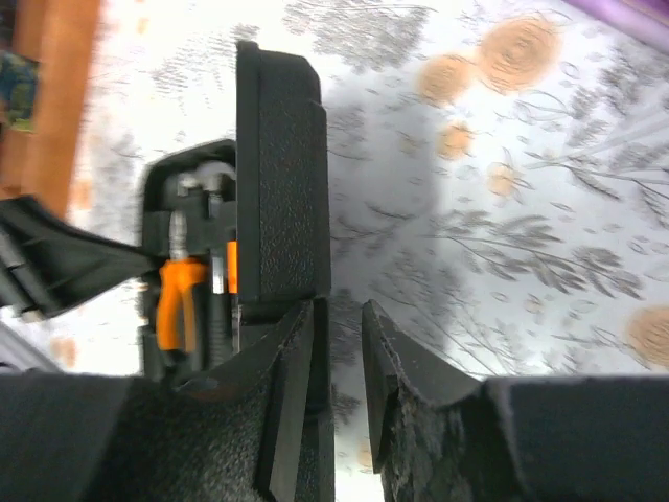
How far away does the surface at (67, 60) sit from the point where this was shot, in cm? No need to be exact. Depth: 46 cm.
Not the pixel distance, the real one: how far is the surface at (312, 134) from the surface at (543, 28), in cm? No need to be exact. Straight line: 15 cm.
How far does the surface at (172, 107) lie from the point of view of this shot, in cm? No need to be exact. The depth is 39 cm.
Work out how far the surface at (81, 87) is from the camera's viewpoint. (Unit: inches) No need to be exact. 19 in.
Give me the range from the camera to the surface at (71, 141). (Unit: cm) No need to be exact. The camera is 49 cm from the surface at (71, 141).
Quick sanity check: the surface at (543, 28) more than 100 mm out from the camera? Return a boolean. true
